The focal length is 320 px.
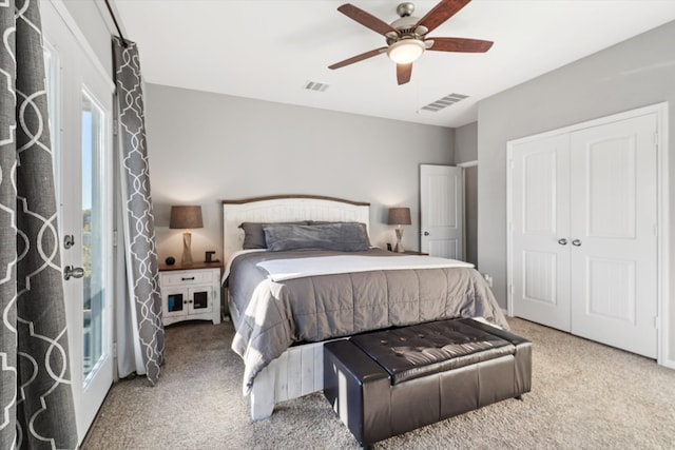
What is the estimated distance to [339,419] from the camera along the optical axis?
1811mm

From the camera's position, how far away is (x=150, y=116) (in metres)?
3.55

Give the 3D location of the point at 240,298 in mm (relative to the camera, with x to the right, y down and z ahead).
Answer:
(-748, 572, 2488)

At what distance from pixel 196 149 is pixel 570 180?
3983 millimetres

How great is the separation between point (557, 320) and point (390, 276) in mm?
2229

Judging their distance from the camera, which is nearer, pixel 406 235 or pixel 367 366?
pixel 367 366

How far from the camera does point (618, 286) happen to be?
279 centimetres

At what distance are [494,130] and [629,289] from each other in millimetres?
2136

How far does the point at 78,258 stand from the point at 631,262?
3922 mm

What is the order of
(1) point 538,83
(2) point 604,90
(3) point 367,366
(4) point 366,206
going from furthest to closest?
(4) point 366,206 > (1) point 538,83 > (2) point 604,90 > (3) point 367,366

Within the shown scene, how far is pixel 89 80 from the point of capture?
1.76 metres

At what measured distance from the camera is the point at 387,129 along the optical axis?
4.80 m

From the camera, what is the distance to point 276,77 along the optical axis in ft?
11.1

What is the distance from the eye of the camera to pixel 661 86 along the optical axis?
8.24ft

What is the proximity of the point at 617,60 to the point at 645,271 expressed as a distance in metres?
1.80

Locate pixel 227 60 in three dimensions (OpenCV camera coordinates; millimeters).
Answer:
(-1036, -1546, 3018)

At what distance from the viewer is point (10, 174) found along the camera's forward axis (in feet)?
2.49

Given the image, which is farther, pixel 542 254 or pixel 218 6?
pixel 542 254

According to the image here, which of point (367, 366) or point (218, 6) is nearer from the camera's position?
point (367, 366)

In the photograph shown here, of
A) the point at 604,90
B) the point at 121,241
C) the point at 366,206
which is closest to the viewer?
the point at 121,241

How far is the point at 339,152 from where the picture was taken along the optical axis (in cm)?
448

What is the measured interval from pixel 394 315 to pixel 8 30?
2.10m

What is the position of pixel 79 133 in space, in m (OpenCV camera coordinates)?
(-1.29, -0.46, 1.60)
